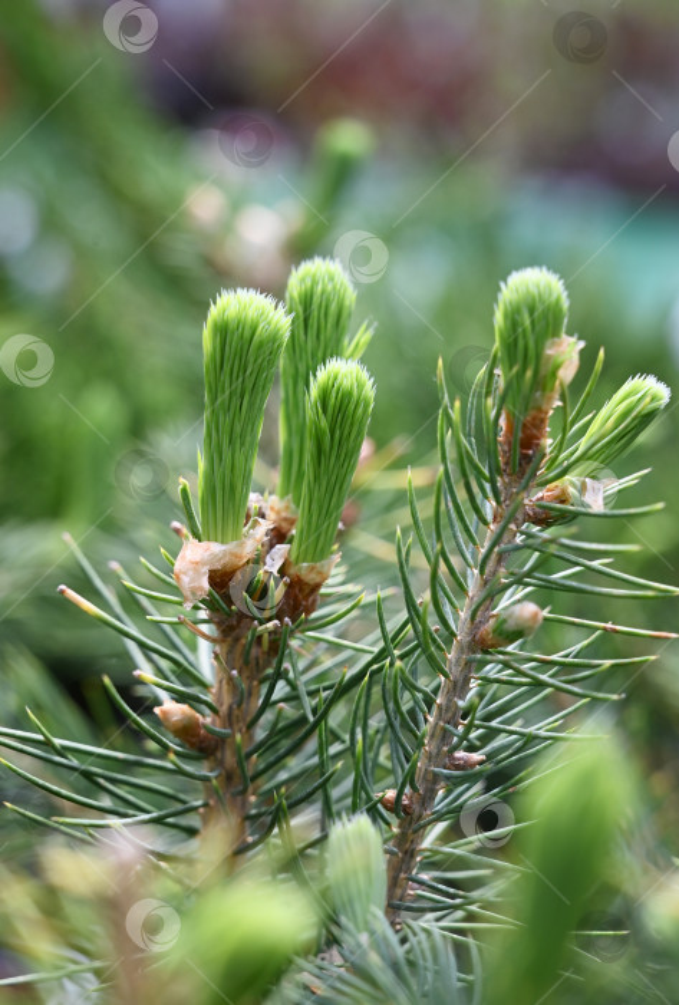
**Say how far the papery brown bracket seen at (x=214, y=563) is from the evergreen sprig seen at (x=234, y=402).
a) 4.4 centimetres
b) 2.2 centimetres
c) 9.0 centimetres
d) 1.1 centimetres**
b

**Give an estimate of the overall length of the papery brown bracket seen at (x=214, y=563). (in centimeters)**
1.3 centimetres

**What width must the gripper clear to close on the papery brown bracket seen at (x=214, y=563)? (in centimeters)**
0.8 centimetres

